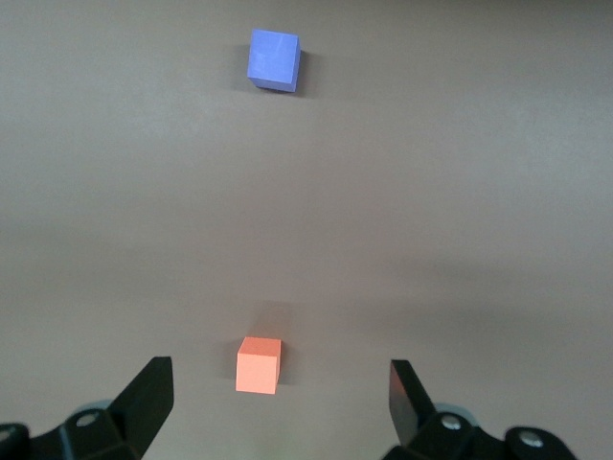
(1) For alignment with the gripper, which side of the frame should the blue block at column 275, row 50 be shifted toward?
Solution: right
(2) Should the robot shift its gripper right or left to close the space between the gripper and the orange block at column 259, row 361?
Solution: left
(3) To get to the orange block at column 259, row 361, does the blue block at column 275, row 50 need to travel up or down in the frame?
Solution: down
